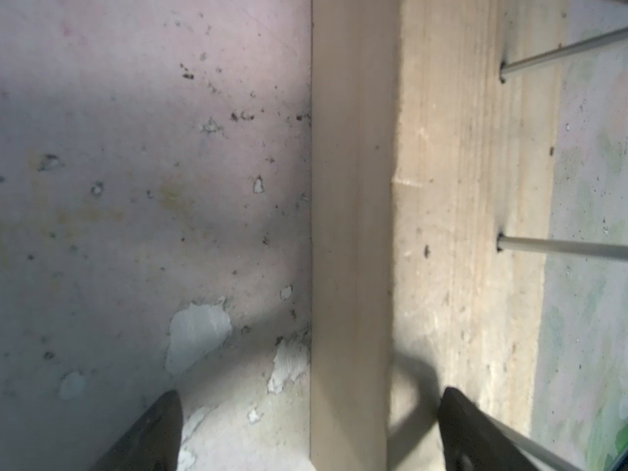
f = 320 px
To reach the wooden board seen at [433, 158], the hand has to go right.
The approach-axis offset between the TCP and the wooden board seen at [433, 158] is 2.0 cm.
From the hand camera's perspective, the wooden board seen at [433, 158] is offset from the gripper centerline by 6.1 cm up.
